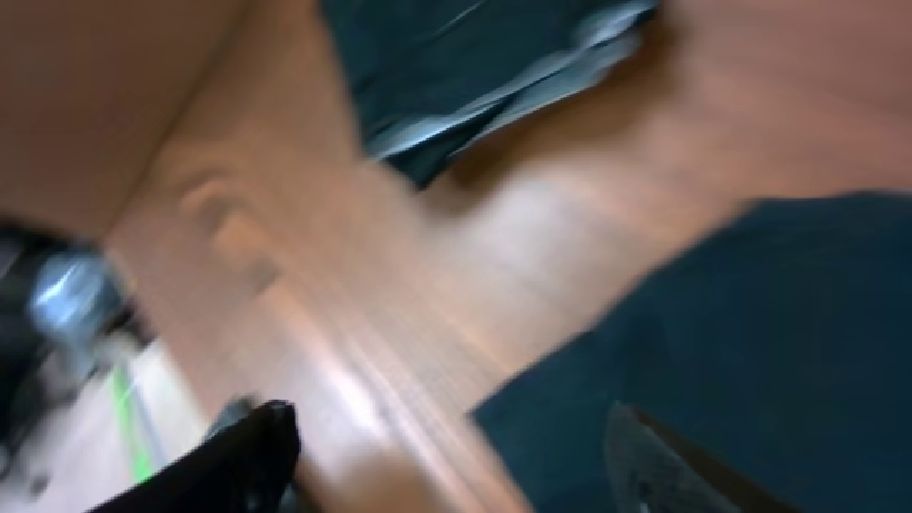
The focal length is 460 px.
Query: How far forward of the tool tip is the fabric seen at (x=458, y=63), along the tool axis (cm)? Digits only.
Result: 33.4
Query: How should the TCP move vertically in its camera image, up or down, to point straight at the fabric seen at (x=458, y=63)?
Result: up
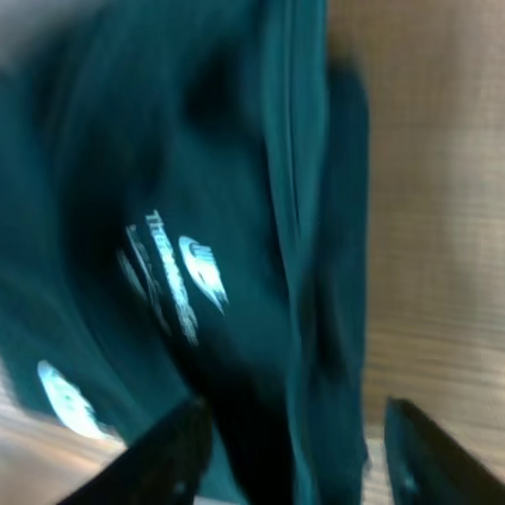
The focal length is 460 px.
Query: How far forward of the tool tip is the fabric seen at (x=143, y=166), along the tool axis (cm)? Digits only.
Result: 7.5
Query: How should the TCP move vertically in its camera image, up or down, to point straight at the fabric seen at (x=143, y=166)?
Result: up
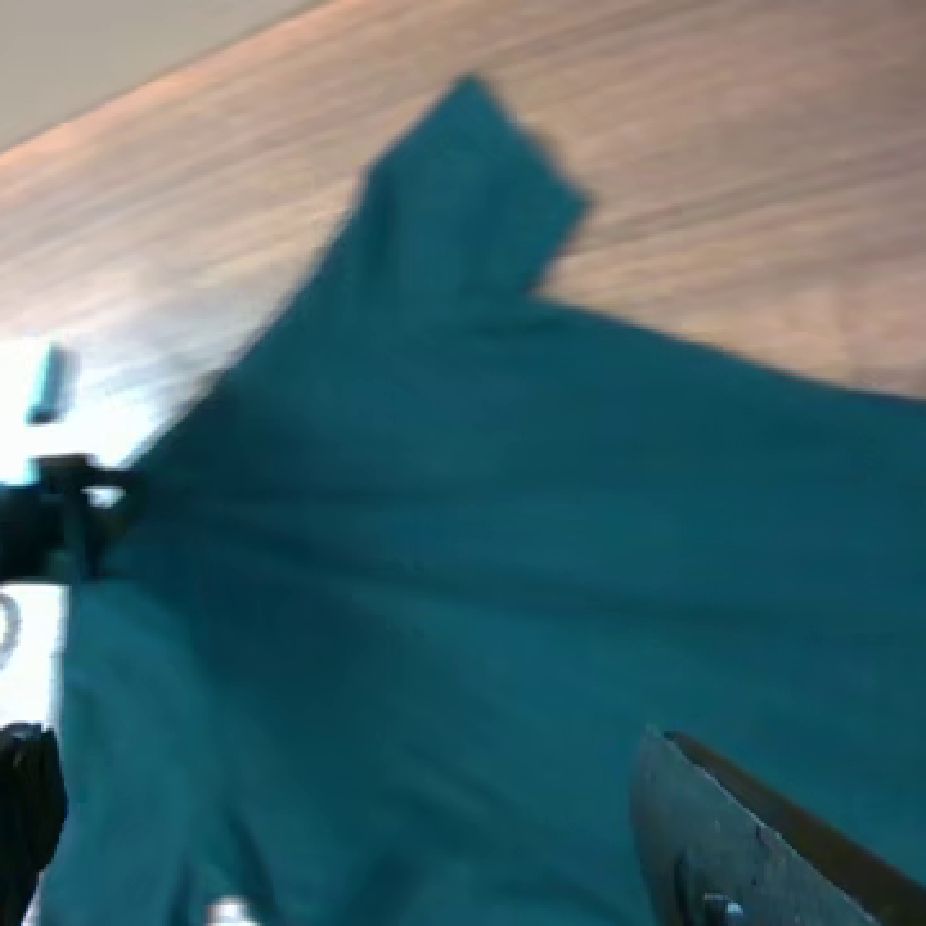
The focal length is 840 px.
Query: How far forward of the tool tip is the fabric seen at (x=520, y=531), along the tool axis (cm)? Digits only.
Result: 31.0
